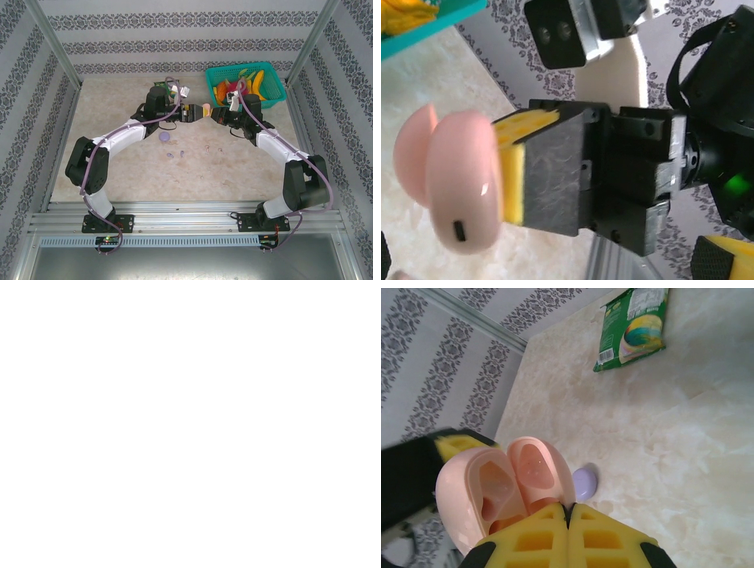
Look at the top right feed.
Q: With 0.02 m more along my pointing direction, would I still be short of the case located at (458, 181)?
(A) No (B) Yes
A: A
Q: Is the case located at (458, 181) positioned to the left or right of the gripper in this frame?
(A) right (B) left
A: B
